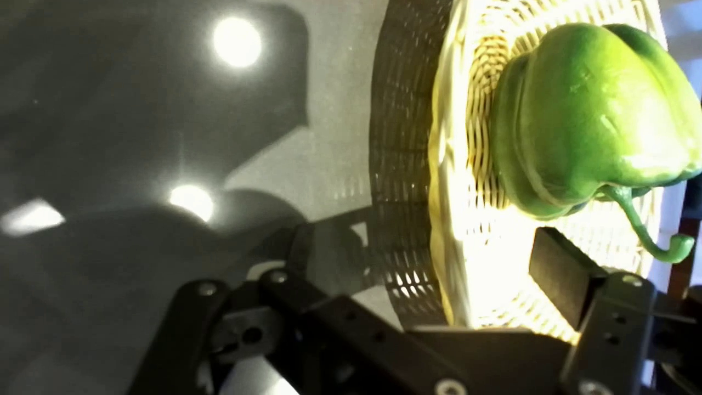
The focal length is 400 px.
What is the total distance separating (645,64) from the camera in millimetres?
156

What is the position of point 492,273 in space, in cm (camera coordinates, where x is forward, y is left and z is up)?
(23.2, -8.1, -4.3)

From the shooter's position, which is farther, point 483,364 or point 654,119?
point 654,119

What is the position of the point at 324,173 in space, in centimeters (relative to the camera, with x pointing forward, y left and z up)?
(17.6, 1.2, 1.1)

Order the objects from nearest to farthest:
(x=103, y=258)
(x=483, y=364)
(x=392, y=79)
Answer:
(x=483, y=364) < (x=103, y=258) < (x=392, y=79)

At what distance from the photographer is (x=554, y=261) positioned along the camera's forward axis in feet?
0.472

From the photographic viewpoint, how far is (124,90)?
0.131 meters

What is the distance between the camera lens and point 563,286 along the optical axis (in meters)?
0.138

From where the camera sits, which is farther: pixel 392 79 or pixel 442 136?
pixel 392 79

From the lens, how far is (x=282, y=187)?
0.541 feet

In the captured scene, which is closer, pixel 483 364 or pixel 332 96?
pixel 483 364

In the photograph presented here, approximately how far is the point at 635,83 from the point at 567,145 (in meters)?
0.031

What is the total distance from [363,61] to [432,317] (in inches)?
5.50

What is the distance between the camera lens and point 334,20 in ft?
0.566

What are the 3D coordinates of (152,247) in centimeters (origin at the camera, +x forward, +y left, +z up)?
(13.9, 6.9, -1.7)

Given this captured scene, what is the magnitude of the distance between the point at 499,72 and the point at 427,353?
0.179 metres

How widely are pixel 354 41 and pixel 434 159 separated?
0.065m

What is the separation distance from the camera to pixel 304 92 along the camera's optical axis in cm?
16.7

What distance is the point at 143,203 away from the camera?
0.447ft

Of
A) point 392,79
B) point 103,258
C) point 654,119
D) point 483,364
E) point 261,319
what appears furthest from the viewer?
point 392,79

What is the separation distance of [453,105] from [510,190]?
0.213ft

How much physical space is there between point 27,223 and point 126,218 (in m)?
0.026

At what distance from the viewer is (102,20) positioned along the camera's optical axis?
0.126m
